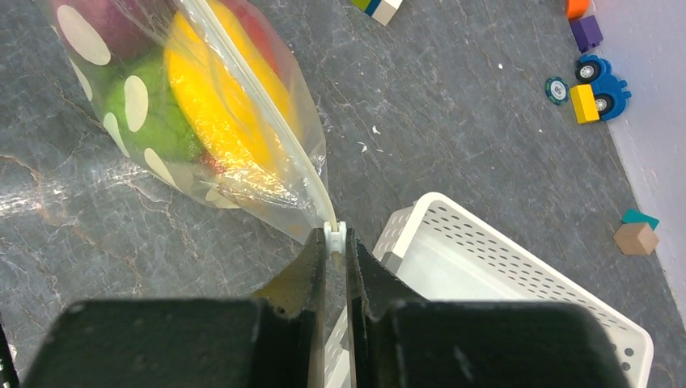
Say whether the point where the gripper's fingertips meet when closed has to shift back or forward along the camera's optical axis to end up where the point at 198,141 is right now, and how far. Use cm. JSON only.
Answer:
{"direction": "forward", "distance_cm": 3.7}

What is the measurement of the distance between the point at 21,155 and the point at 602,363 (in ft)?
1.230

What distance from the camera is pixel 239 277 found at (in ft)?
1.033

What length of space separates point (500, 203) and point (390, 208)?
14.4 centimetres

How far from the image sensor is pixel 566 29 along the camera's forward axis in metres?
0.489

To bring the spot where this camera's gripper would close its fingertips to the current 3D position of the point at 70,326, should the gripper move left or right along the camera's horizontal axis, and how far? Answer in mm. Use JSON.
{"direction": "left", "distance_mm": 24}

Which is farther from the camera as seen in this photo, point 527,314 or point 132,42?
point 132,42

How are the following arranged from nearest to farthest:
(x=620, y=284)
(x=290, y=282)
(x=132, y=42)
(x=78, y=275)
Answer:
(x=290, y=282), (x=132, y=42), (x=78, y=275), (x=620, y=284)

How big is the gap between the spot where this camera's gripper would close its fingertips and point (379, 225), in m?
0.218

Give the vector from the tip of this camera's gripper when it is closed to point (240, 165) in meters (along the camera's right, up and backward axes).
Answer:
(-0.051, 0.032, -0.032)

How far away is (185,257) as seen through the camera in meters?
0.303

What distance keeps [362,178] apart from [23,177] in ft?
0.948

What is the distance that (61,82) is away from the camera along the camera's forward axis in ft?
0.959

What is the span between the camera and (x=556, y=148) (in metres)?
0.453

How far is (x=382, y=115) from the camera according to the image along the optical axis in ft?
1.250

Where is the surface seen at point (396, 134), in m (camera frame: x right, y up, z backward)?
(0.061, 0.066, -0.383)

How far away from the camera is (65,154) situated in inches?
11.27

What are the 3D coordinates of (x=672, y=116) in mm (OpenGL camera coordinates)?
(426, 101, -446)

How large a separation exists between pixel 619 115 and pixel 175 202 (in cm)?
55.5

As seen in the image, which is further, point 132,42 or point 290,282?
point 132,42

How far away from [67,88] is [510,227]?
46.7 cm

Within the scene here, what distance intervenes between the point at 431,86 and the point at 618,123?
0.304m

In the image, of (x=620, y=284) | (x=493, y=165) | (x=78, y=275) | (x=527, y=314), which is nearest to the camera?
(x=527, y=314)

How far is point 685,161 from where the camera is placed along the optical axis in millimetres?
448

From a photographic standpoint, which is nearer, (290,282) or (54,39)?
(290,282)

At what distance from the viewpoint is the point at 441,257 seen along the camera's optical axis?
376 millimetres

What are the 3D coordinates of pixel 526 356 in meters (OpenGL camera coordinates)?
(0.016, -0.014, -0.031)
